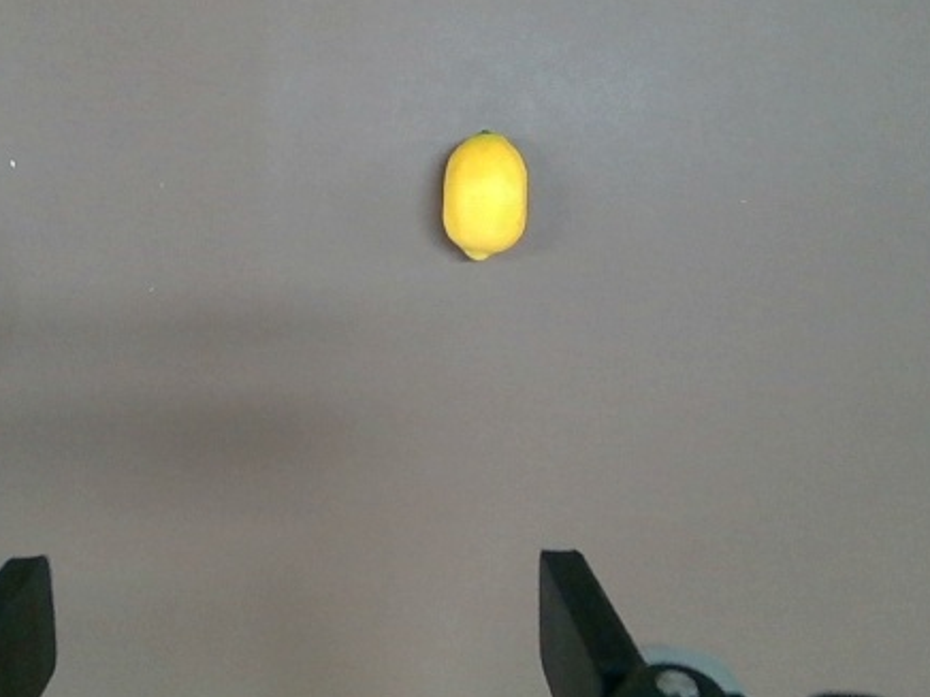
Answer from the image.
Operator: Tell me the width of the lemon at pixel (485, 169) in the real world. Report lengths in m. Digits only.
Robot: 0.056
Operator: The lemon at pixel (485, 169) length? Report lengths in m. Digits only.
Robot: 0.091
Operator: distance camera the lemon at pixel (485, 169)
Report lengths in m. Digits only.
Robot: 0.575
